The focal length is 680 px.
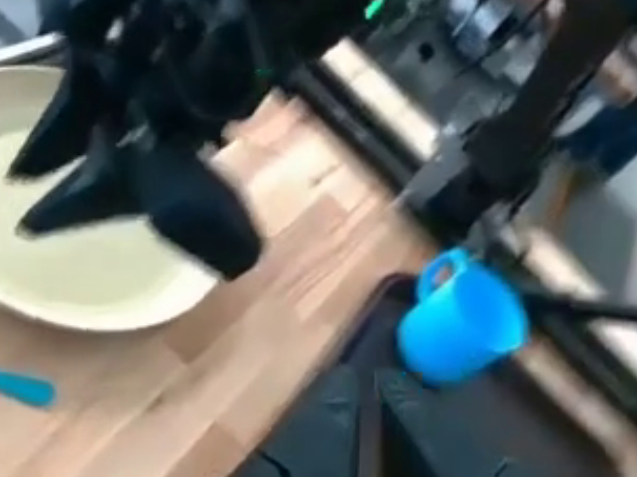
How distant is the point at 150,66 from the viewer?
0.941ft

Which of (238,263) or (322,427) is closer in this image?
(322,427)

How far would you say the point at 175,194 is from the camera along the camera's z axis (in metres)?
0.266

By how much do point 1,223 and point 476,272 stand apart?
41.6 centimetres

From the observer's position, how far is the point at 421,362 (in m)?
0.643

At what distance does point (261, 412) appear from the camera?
0.540 meters

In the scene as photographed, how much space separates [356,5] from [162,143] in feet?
0.329

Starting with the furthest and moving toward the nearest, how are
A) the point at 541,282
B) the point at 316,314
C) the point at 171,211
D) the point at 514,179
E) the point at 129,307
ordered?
the point at 541,282 → the point at 514,179 → the point at 316,314 → the point at 129,307 → the point at 171,211

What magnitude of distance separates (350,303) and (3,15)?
1.602 metres

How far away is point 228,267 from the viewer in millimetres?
294

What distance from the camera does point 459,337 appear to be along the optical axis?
1.988 ft

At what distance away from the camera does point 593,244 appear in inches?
109.73

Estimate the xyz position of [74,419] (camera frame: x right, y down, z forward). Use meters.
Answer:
(-0.167, 0.124, 0.456)

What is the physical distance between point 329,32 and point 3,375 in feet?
1.041

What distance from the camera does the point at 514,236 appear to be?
2.845 feet

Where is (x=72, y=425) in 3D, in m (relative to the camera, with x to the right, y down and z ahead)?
(-0.168, 0.127, 0.452)

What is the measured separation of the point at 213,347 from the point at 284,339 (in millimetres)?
73

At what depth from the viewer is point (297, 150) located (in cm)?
77.0

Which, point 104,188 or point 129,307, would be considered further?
point 129,307

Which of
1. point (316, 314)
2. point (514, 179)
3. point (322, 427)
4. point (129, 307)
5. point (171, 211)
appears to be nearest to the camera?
point (322, 427)

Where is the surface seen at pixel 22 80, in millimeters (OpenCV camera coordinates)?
(-246, -130, 568)

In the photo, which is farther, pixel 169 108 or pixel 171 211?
pixel 169 108

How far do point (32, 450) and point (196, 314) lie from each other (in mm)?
175
